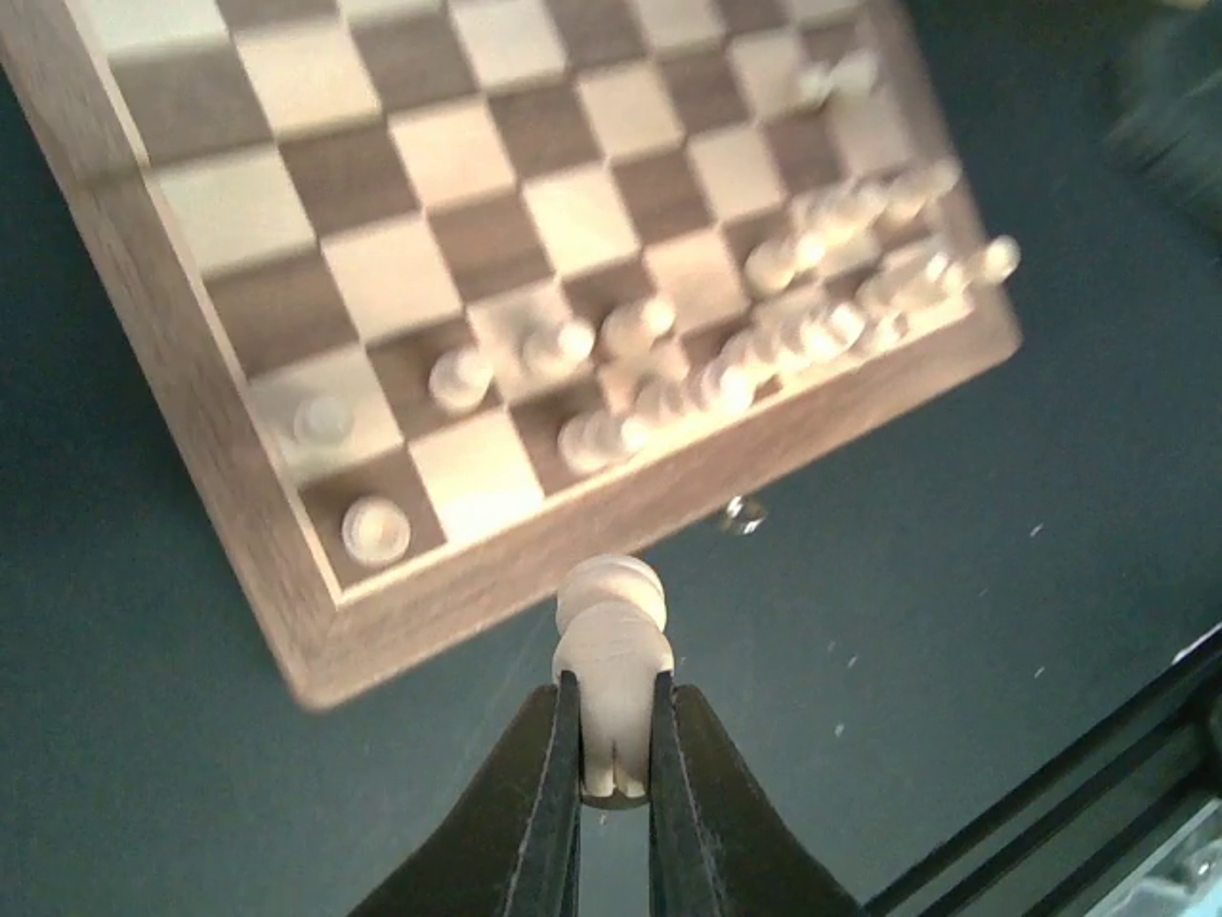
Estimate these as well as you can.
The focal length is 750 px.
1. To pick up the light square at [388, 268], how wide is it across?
1.2 inches.
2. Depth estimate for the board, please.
8.0 inches.
